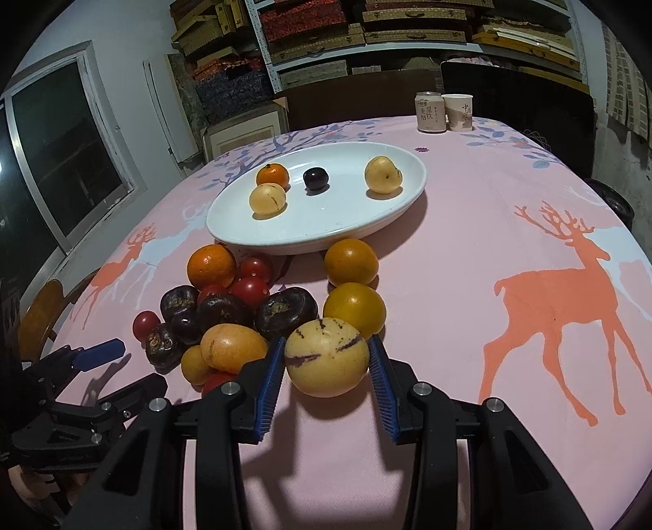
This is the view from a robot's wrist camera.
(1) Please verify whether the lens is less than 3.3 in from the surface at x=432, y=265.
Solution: No
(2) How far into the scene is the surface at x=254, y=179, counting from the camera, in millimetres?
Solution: Close to 341 mm.
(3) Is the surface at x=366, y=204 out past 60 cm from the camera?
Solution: No
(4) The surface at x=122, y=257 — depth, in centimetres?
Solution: Roughly 33.4 cm from the viewpoint.
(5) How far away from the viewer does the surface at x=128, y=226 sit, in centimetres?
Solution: Approximately 106.7 cm.
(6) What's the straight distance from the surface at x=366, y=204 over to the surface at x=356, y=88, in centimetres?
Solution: ~122.2 cm
